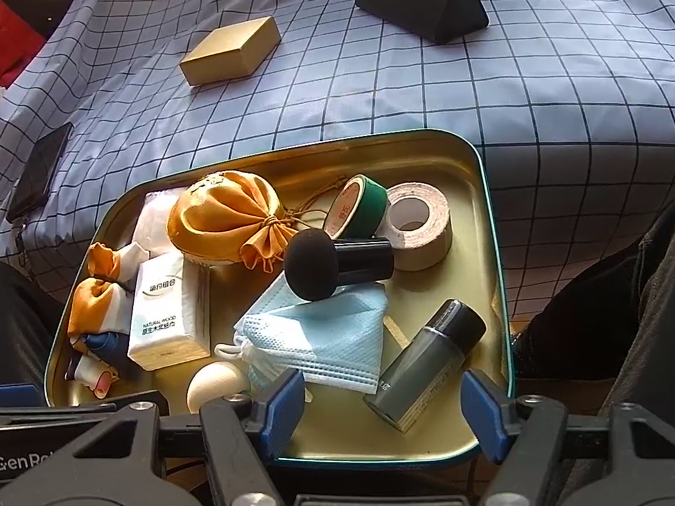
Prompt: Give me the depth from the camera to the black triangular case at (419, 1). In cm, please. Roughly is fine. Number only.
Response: 37

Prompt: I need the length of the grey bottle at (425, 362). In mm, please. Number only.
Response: 71

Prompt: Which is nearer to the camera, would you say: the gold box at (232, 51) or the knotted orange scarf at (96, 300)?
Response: knotted orange scarf

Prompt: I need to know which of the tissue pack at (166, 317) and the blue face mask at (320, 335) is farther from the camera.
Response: tissue pack

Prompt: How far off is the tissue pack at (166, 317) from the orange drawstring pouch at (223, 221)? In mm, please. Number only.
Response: 72

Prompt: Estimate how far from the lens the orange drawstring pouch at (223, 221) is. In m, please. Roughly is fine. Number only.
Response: 0.25

